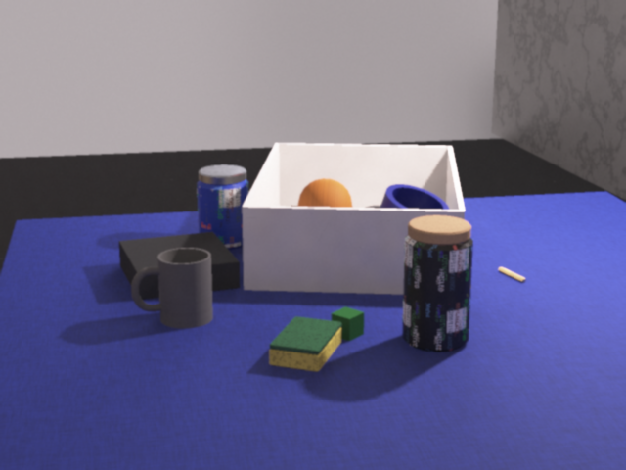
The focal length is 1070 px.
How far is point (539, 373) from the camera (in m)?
1.223
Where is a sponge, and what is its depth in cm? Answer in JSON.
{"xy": [305, 344], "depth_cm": 123.6}
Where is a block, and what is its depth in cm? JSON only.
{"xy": [349, 322], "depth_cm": 130.5}
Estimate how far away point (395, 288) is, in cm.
146.8
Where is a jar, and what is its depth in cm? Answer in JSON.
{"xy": [437, 283], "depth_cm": 124.8}
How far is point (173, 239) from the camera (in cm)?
157.7
